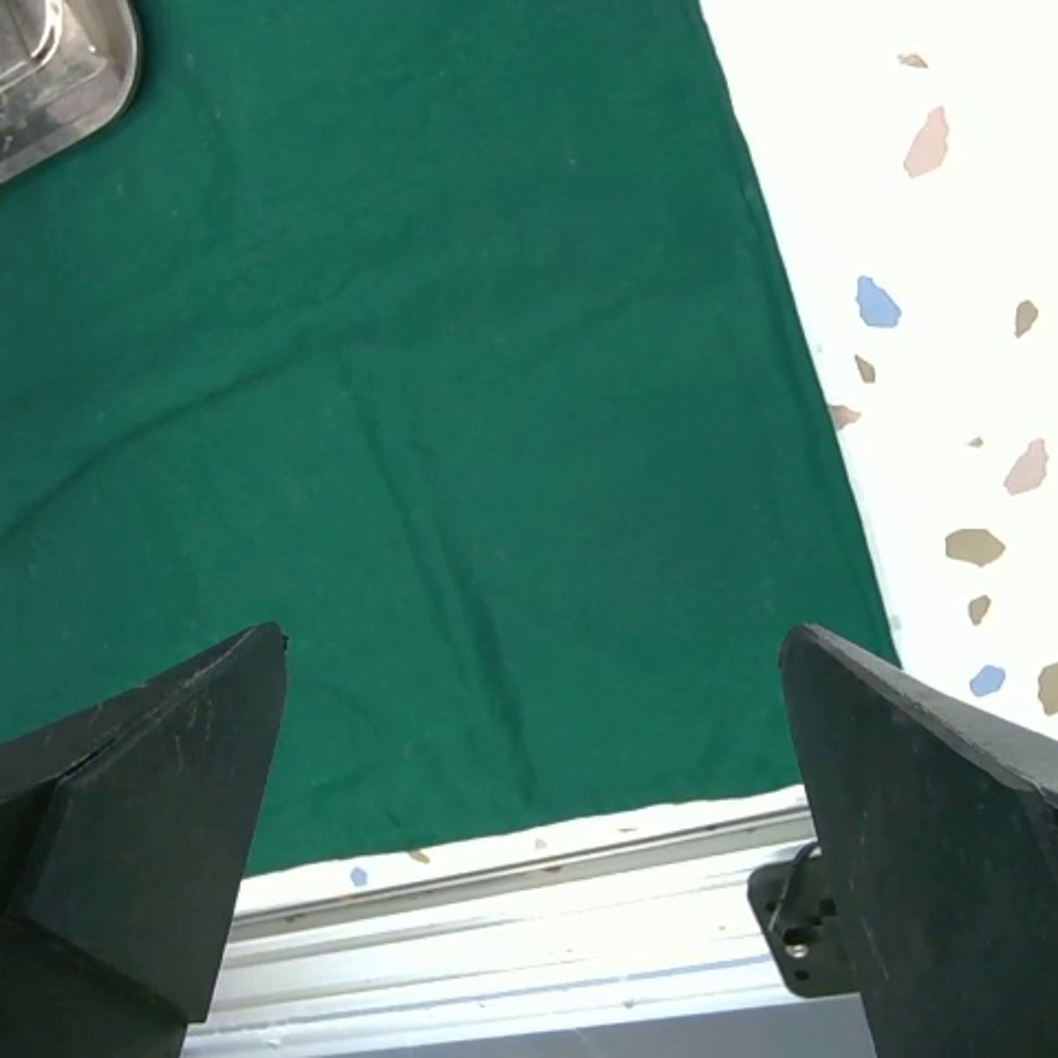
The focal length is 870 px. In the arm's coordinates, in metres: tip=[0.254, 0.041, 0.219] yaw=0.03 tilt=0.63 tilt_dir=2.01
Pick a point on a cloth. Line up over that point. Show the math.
Cloth: pixel (393, 347)
Spot straight below the gripper: (686, 433)
Offset right in the image ≈ -0.121 m
Offset up in the image ≈ 0.031 m
Image right, in the arm's axes = (cos(yaw), sin(yaw)) = (cos(0.03), sin(0.03)) = (1.000, 0.030)
Image up, in the arm's axes = (-sin(yaw), cos(yaw)) = (-0.030, 1.000)
Move = offset right × image right + offset up × image up = -0.121 × (1.000, 0.030) + 0.031 × (-0.030, 1.000) = (-0.122, 0.027) m
Target = tip + move = (0.254, 0.041) + (-0.122, 0.027) = (0.132, 0.068) m
Length of the move = √((-0.122)² + 0.027²) = 0.125 m
Lined up before the move (within 0.02 m)? 0.125 ≥ 0.02, so no
